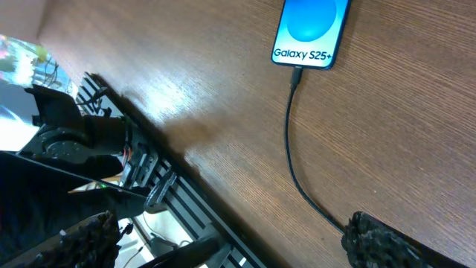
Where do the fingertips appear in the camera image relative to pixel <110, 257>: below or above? Above
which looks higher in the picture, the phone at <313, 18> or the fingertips The phone at <313, 18>
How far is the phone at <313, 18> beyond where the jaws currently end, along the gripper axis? 22.4cm
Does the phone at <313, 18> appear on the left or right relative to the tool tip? Right
